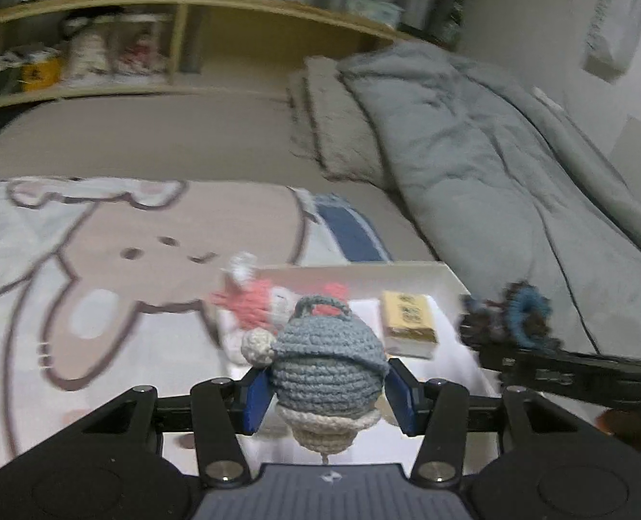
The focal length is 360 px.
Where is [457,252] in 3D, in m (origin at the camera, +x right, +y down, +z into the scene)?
(0.199, -0.013, 0.495)

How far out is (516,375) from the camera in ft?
0.577

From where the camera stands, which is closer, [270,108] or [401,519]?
[401,519]

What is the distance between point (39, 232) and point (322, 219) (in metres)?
0.393

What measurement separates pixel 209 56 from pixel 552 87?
1.097 metres

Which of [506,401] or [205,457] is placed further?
[506,401]

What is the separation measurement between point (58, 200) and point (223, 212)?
0.246 meters

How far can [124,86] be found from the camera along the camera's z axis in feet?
2.620

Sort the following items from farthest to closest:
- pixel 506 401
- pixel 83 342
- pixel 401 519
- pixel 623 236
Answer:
pixel 623 236 → pixel 83 342 → pixel 506 401 → pixel 401 519

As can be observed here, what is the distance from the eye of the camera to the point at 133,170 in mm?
518

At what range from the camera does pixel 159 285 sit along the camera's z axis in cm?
34.1

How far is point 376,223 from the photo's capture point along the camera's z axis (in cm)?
59.5

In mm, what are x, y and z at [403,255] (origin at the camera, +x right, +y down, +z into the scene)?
(125, -8, 534)

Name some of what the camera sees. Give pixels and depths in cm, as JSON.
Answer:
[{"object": "yellow card pack", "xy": [409, 323], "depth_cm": 34.7}, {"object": "grey-blue crocheted ball toy", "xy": [327, 364], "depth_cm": 11.9}, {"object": "wooden shelf", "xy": [91, 52], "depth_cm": 74.4}, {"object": "white box", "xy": [447, 275], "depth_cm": 40.5}, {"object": "pink cartoon blanket", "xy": [115, 239], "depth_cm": 37.4}]

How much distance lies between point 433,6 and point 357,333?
1.501 meters

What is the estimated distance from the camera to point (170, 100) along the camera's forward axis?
800mm

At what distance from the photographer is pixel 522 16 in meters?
0.858

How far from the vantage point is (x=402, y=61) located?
649 mm
